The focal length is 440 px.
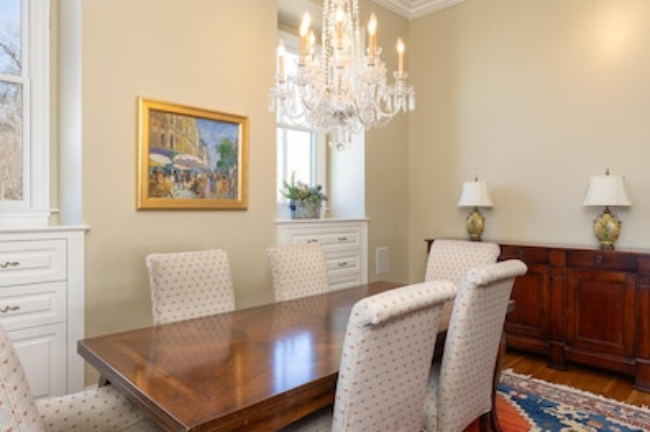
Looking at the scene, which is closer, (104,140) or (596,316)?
(104,140)

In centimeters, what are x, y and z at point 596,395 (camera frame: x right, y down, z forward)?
(176, 117, 280)

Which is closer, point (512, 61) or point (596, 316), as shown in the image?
point (596, 316)

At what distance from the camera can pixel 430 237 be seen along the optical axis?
4538 millimetres

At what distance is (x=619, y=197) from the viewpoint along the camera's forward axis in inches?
124

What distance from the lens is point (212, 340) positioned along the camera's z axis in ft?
5.76

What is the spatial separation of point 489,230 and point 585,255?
1015mm

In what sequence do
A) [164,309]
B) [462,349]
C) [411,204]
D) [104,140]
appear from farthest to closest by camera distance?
[411,204] > [104,140] > [164,309] > [462,349]

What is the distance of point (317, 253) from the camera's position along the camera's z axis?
283cm

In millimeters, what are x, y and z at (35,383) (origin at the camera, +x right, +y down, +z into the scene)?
(-1548, 899, 2351)

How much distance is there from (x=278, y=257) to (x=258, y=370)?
4.03ft

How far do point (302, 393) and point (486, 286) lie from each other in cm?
81

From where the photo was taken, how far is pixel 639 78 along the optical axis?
3306 millimetres

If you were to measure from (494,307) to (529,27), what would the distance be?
122 inches

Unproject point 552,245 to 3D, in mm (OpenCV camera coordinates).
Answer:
(1814, 240, 3472)

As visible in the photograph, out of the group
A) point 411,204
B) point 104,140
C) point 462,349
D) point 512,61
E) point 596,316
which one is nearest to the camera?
point 462,349

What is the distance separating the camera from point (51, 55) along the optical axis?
2.79 meters

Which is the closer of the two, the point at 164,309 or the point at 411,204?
the point at 164,309

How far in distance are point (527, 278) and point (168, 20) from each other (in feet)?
10.6

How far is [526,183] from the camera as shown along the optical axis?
12.7 ft

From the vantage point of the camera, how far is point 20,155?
8.94 feet

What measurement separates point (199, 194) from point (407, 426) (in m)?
2.14

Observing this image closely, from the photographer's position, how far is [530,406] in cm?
264
